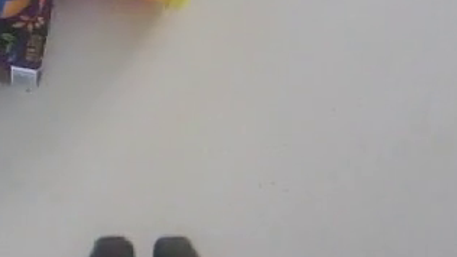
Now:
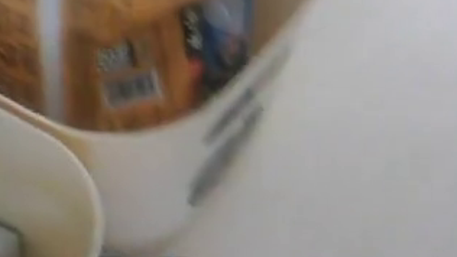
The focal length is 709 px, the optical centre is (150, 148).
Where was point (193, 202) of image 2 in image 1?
out of view
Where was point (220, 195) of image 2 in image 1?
out of view
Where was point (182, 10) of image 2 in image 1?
out of view
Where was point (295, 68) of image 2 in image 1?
out of view
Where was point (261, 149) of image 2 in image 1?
out of view
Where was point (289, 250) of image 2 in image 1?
out of view
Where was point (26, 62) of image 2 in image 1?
out of view
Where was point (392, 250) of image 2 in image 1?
out of view
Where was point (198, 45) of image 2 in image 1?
out of view
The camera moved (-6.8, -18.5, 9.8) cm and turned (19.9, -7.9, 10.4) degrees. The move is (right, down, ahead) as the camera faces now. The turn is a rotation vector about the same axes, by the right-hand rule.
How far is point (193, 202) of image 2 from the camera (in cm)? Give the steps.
Same point in image 1: out of view, so can't triangulate
Estimated depth ~ 39.2 cm
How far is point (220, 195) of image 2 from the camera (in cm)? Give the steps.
Same point in image 1: out of view, so can't triangulate
Estimated depth ~ 42.7 cm
